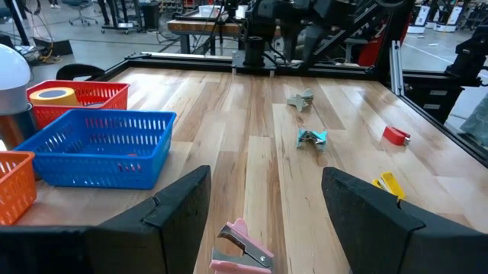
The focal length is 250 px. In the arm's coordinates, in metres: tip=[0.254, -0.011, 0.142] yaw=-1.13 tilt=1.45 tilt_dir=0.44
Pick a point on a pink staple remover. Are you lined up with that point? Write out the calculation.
Pink staple remover: pixel (242, 245)
Where the gripper would land if lowered vertically: below the picture
Gap right in the picture: about -0.007 m
Gap up in the picture: about 0.073 m
Picture right, in the arm's axes = (cos(yaw), sin(yaw)) = (cos(-1.13), sin(-1.13)) = (0.427, -0.904)
Picture up, in the arm's axes = (-sin(yaw), cos(yaw)) = (0.904, 0.427)
Move = gap right * picture right + gap up * picture up = -0.007 * (0.427, -0.904) + 0.073 * (0.904, 0.427) = (0.063, 0.037) m
Goal = tip + move = (0.254, -0.011) + (0.063, 0.037) = (0.317, 0.026) m
Length of the move = sqrt(0.063^2 + 0.037^2) = 0.073 m
Lined up (within 0.02 m)? 0.073 >= 0.02, so no
